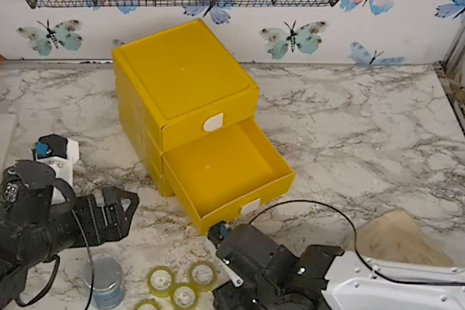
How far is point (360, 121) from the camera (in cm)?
113.5
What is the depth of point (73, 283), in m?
0.909
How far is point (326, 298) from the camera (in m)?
0.599
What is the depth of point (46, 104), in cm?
117.6
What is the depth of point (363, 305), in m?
0.574
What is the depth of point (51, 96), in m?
1.184
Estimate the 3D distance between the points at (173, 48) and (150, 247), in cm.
36.0
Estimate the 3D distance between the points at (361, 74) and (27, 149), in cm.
76.4
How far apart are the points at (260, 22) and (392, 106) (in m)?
0.344
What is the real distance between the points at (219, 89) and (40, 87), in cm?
48.5
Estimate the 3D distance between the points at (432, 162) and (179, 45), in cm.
56.8
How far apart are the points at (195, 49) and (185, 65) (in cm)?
4.4
